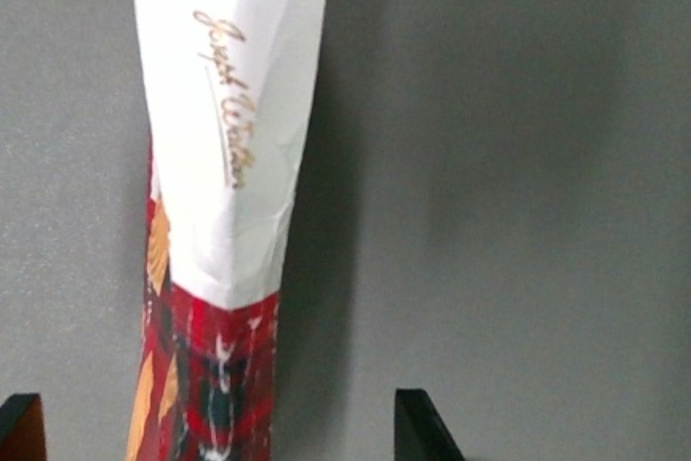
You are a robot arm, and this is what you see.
How should I move — left/right, up/down — so the gripper aims at the red cookie box at <224, 127>? Roughly is fine.
Answer:
0 in to the right, 3 in up
Looking at this photo, what's the depth of the red cookie box at <224, 127>? Roughly is fine.
Answer:
4 in
